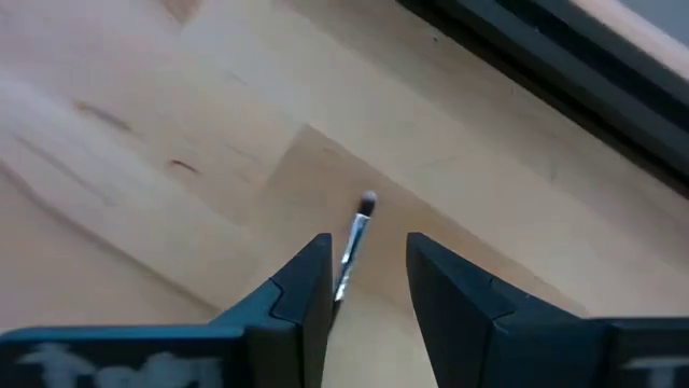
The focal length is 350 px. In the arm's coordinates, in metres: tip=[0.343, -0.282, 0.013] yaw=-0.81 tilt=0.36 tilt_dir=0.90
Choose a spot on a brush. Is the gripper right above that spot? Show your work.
Brush: pixel (367, 203)
Where the gripper would land: (374, 242)
Gap right in the picture ≈ -0.002 m
Gap up in the picture ≈ 0.013 m
Picture right, in the arm's axes = (cos(yaw), sin(yaw)) = (cos(-0.81), sin(-0.81)) = (0.689, -0.724)
Picture up, in the arm's axes = (-sin(yaw), cos(yaw)) = (0.724, 0.689)
Move = gap right * picture right + gap up * picture up = -0.002 * (0.689, -0.724) + 0.013 * (0.724, 0.689) = (0.008, 0.010) m
Goal = tip + move = (0.343, -0.282) + (0.008, 0.010) = (0.351, -0.272) m
Length of the move = sqrt(0.008^2 + 0.010^2) = 0.013 m
Lined up (within 0.02 m)? 0.013 < 0.02, so yes
